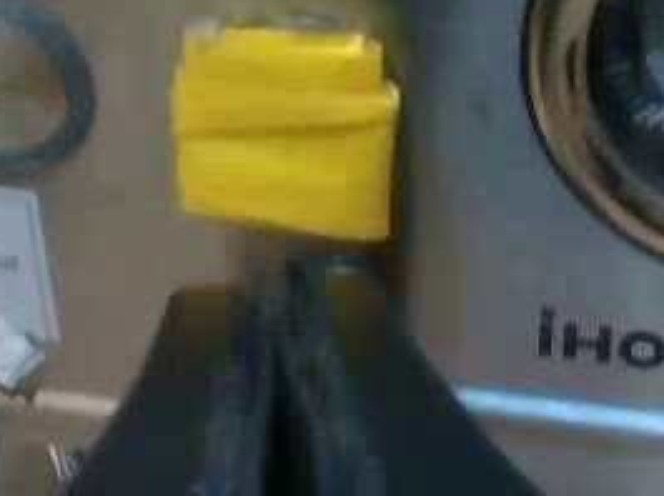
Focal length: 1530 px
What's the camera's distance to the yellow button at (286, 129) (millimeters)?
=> 138
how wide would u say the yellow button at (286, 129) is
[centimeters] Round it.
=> 2
